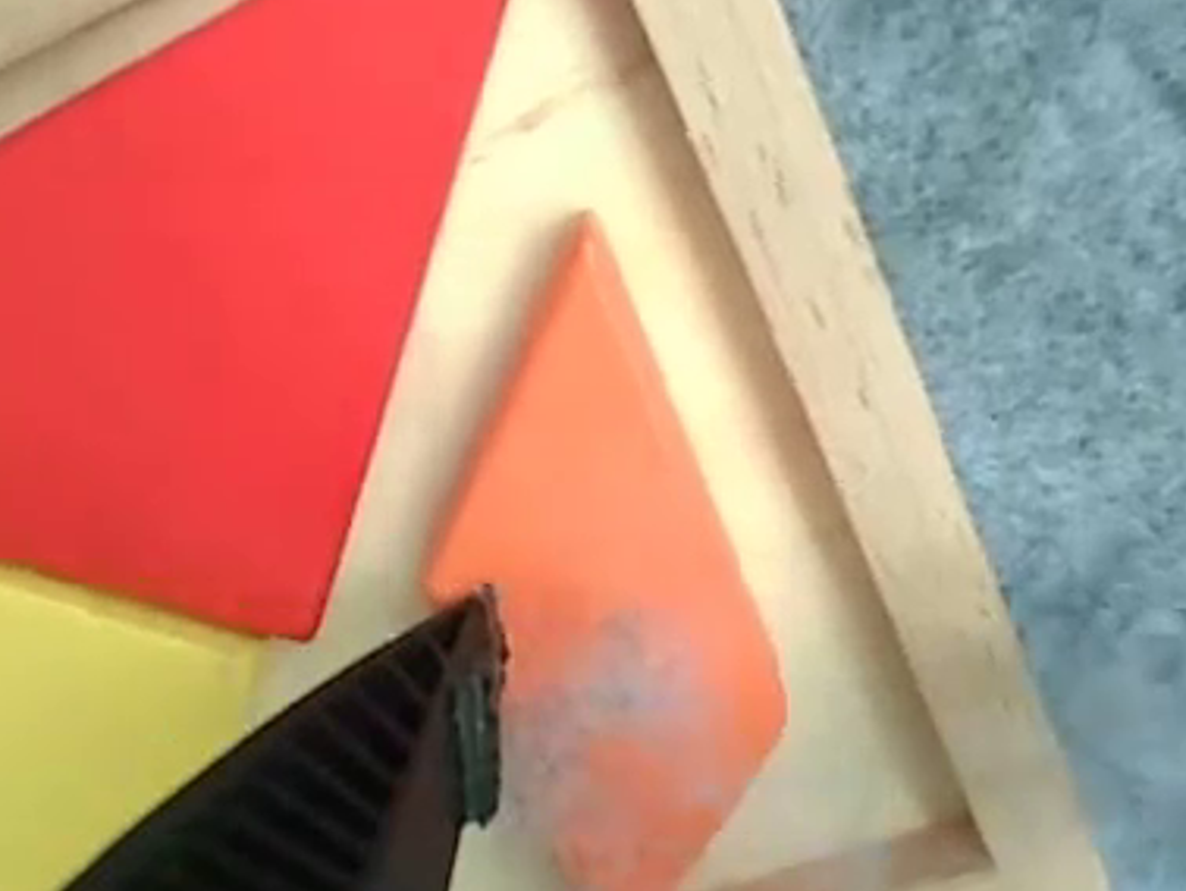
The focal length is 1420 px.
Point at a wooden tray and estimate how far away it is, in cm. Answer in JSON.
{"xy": [911, 826], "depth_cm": 13.8}
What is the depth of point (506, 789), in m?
0.135
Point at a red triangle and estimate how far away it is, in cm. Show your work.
Pixel: (95, 362)
Endpoints: (41, 117), (322, 604)
Span in the image = sqrt((322 - 41)^2 + (604 - 117)^2) = 562 px
Real span ≈ 4.6 cm
Distance from the camera = focal length * real span / span in the image = 1420 * 4.6 / 562 = 11.6 cm
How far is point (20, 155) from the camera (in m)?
0.106
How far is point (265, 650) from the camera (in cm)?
13.0
